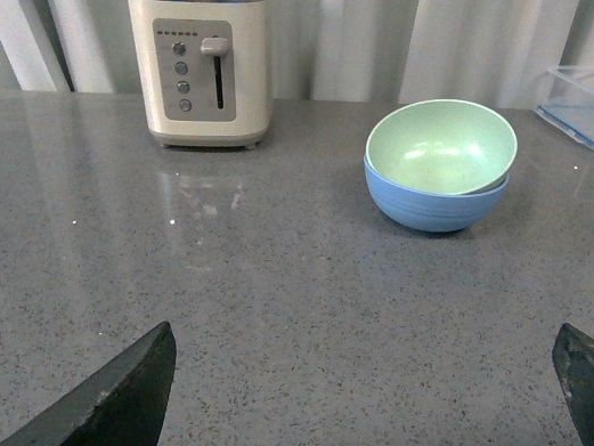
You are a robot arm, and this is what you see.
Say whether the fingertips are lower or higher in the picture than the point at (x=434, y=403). higher
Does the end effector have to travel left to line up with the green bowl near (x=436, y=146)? no
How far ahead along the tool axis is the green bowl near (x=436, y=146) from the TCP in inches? 14.5 inches
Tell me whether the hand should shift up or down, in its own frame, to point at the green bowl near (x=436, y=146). down
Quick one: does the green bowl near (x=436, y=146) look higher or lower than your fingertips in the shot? higher
